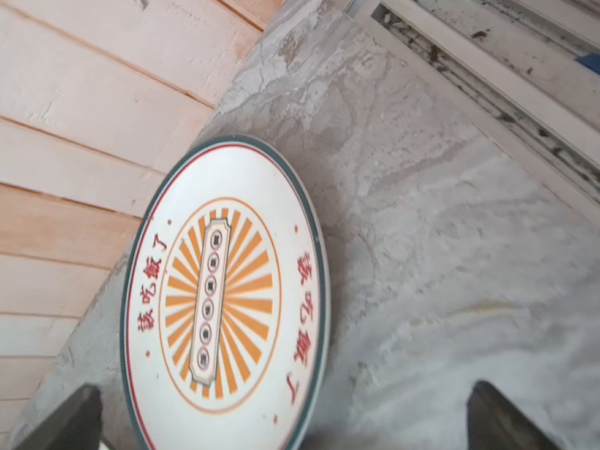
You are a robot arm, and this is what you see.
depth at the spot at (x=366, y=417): 18.1 centimeters
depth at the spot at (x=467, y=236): 16.1 centimeters
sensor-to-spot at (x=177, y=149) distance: 32.6 centimeters
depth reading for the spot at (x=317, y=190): 21.6 centimeters
